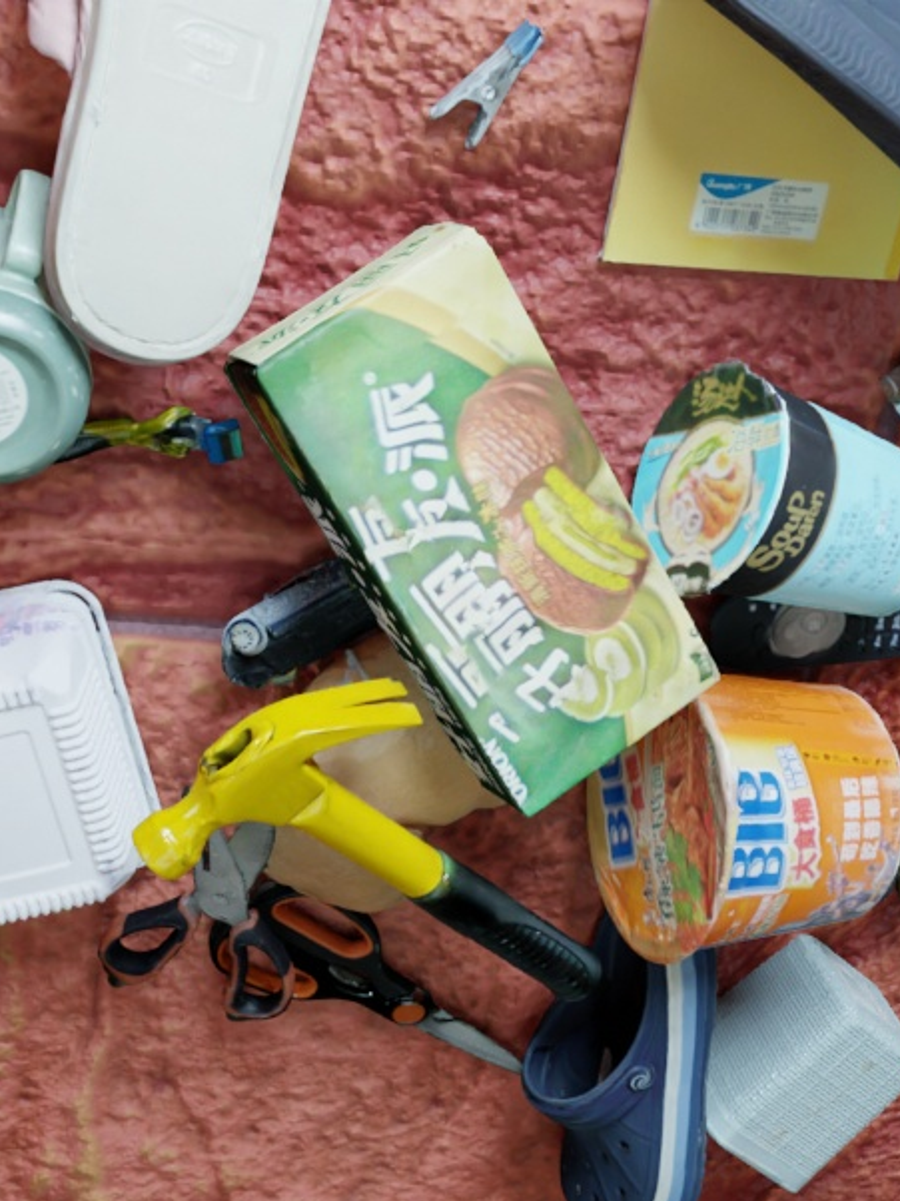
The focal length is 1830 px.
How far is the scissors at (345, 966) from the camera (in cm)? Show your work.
Edges: (209, 946), (520, 1058)
Real size parallel to the image plane ~ 18.7 cm
Apparent size = sqrt((520 - 209)**2 + (1058 - 946)**2) = 331 px
Depth = focal length * real size / apparent size = 1830 * 18.7 / 331 = 103.4 cm
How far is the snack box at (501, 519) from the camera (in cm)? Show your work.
Edges: (336, 284), (625, 751)
Real size parallel to the image plane ~ 24.2 cm
Apparent size = sqrt((625 - 336)**2 + (751 - 284)**2) = 549 px
Depth = focal length * real size / apparent size = 1830 * 24.2 / 549 = 80.7 cm
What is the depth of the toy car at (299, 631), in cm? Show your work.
Edges: (223, 670), (361, 590)
Real size parallel to the image plane ~ 7.6 cm
Apparent size = sqrt((361 - 223)**2 + (670 - 590)**2) = 160 px
Depth = focal length * real size / apparent size = 1830 * 7.6 / 160 = 86.9 cm
